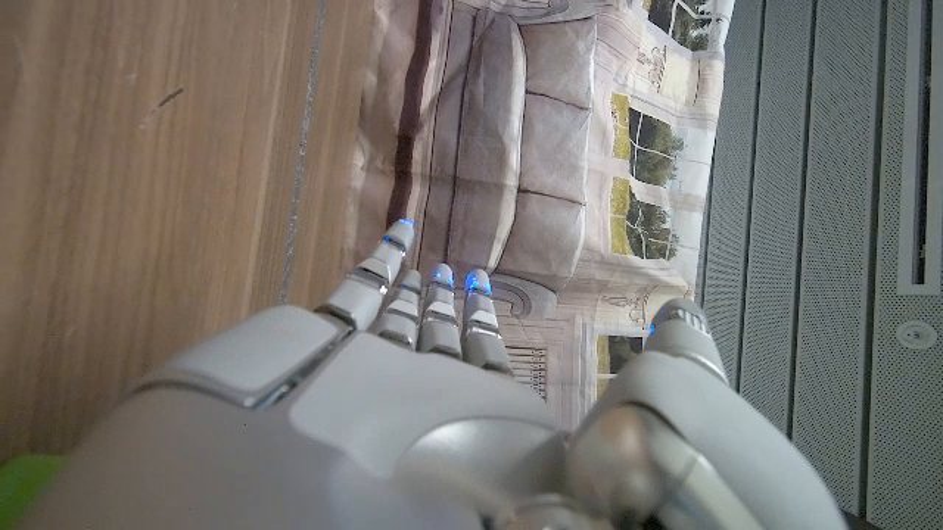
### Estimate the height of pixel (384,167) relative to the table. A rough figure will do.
It's 6 cm up.

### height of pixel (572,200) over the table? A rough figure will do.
Its height is 42 cm.

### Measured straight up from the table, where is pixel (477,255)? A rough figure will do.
It's 25 cm up.

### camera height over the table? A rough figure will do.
The camera is at 13 cm.

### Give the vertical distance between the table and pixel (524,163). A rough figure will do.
It's 32 cm up.

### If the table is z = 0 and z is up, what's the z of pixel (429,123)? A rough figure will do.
It's 13 cm up.

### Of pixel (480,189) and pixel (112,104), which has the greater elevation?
It's pixel (480,189).

